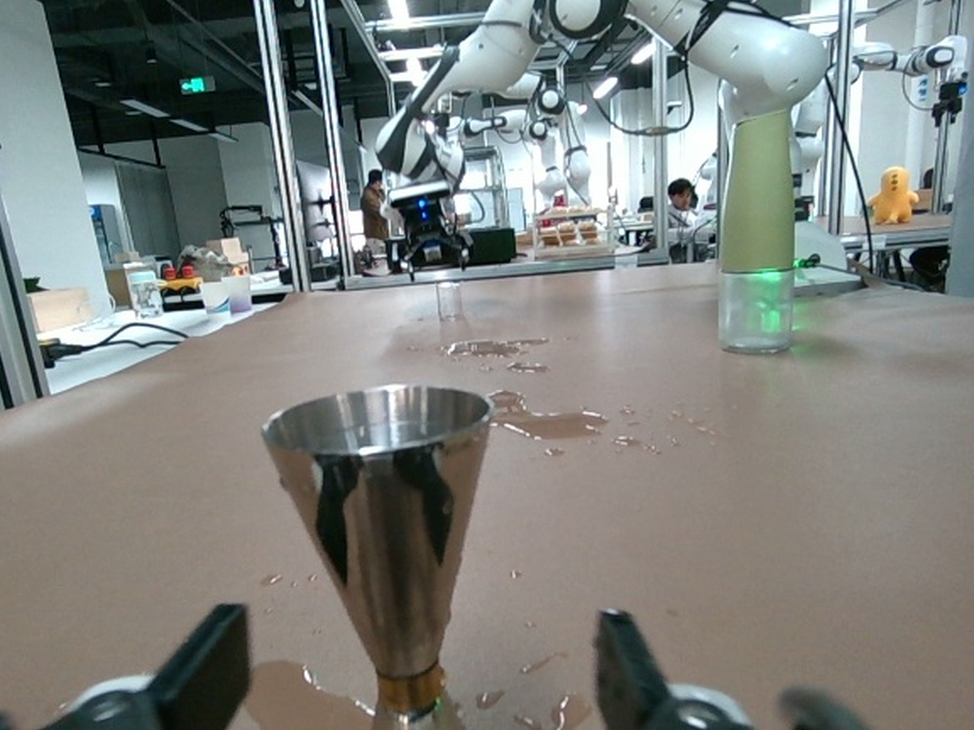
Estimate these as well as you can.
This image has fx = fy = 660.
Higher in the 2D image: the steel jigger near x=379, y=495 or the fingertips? the steel jigger near x=379, y=495
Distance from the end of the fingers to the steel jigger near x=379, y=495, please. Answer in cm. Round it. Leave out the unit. 7
